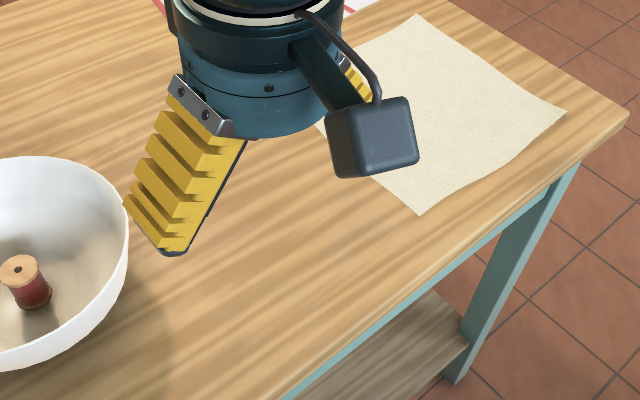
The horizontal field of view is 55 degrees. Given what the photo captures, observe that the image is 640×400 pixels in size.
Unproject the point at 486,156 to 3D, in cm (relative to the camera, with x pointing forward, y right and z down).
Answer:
(70.3, 19.1, -5.0)

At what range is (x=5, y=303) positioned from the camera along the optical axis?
1.825 ft

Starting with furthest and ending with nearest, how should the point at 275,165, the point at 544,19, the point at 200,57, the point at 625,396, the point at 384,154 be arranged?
the point at 544,19 → the point at 625,396 → the point at 275,165 → the point at 200,57 → the point at 384,154

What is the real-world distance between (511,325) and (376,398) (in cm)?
49.1

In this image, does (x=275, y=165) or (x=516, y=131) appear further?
(x=516, y=131)

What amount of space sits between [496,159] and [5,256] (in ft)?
1.719

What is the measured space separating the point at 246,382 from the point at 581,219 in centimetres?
140.4

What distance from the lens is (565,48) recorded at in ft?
7.148

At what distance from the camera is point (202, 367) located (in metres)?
0.529

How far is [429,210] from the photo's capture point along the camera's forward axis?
2.132 feet

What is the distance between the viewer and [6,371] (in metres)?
0.519

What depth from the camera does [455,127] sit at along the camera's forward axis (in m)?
0.732

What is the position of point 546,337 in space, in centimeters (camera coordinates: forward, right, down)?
(145.0, 53.6, 32.6)

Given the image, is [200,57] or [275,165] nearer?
[200,57]

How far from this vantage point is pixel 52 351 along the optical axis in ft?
1.567

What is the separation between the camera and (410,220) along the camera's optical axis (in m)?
0.640

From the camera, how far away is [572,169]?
0.830 metres

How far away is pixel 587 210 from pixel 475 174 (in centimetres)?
117.1

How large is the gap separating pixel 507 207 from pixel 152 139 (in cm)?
47.0

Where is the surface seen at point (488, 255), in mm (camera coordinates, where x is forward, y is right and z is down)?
(1594, 439, 144)

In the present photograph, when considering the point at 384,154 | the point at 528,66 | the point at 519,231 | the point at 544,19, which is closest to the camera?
the point at 384,154

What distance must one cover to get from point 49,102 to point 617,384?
4.276 feet

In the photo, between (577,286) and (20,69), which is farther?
(577,286)
